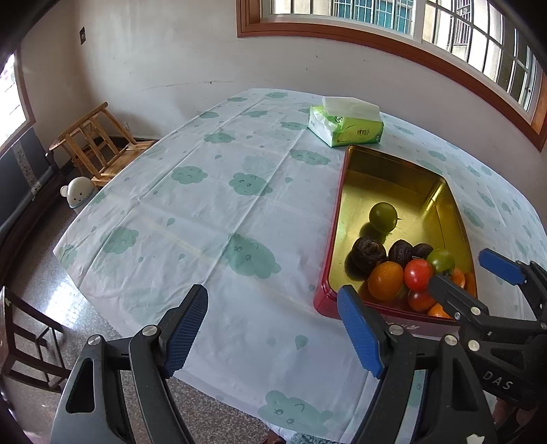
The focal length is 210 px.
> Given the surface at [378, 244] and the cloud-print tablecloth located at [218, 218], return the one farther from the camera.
The cloud-print tablecloth located at [218, 218].
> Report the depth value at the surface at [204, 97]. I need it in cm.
Approximately 97.5 centimeters.
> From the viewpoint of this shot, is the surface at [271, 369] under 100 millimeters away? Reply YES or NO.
NO.
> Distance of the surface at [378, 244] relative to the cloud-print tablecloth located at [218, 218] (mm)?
Approximately 187 millimeters.
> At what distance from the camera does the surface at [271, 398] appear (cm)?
Approximately 13.7 centimeters.
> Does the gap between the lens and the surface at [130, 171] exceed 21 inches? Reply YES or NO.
NO.
